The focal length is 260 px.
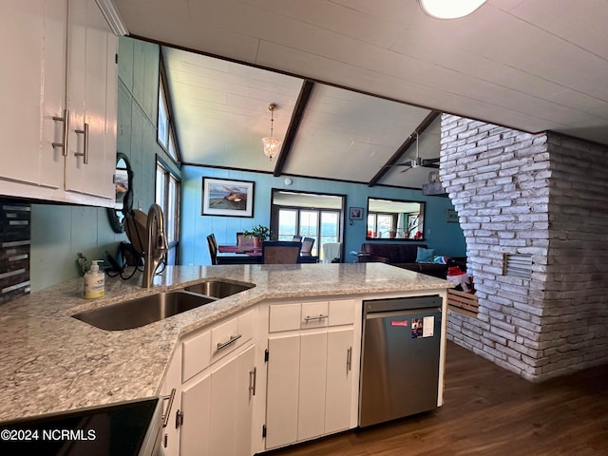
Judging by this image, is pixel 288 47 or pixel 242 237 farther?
pixel 242 237

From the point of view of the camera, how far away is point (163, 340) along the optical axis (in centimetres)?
82

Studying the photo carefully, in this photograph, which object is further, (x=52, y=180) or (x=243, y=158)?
(x=243, y=158)

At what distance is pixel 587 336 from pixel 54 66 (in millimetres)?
4178

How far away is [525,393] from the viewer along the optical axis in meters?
2.14

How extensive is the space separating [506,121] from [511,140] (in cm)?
58

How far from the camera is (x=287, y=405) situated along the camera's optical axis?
1474mm

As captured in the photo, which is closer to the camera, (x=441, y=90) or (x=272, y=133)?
(x=441, y=90)

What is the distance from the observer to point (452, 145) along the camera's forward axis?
3049 mm

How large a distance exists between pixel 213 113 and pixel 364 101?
2.49 meters

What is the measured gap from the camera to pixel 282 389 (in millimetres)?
1461

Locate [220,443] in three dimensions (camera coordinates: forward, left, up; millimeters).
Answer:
(1130, 357, -923)

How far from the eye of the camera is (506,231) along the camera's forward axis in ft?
8.39

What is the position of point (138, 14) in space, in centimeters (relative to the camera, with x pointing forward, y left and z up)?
(117, 74, 95)

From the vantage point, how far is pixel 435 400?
5.99 feet

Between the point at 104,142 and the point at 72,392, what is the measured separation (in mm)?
957

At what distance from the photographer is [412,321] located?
1.70 m

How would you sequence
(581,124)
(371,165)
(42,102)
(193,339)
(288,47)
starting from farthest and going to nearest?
(371,165), (581,124), (288,47), (193,339), (42,102)

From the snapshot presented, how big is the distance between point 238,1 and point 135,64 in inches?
65.2

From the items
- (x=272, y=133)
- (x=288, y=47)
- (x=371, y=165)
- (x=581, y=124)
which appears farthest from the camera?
(x=371, y=165)

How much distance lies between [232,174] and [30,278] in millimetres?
4840

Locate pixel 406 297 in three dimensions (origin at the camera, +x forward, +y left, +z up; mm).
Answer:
(1709, -663, -453)

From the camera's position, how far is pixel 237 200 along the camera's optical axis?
579 centimetres
